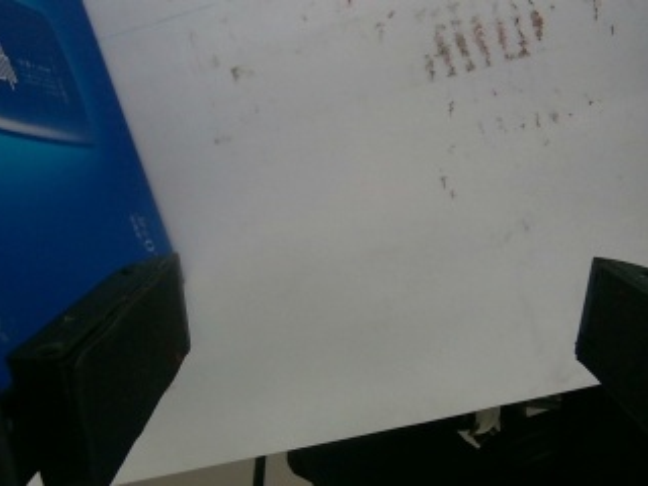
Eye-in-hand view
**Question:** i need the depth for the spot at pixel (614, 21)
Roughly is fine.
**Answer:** 250mm.

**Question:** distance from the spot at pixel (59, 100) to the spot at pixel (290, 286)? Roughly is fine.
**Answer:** 165mm.

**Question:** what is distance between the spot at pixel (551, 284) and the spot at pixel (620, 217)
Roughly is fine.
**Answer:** 59mm.

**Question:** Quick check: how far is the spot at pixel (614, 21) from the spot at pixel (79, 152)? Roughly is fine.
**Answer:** 305mm.

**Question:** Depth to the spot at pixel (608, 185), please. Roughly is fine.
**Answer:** 269mm.

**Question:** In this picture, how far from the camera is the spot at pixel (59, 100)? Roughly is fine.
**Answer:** 216mm.

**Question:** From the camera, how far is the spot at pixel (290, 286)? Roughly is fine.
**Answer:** 295mm.

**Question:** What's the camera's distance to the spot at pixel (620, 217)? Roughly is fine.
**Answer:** 272mm.

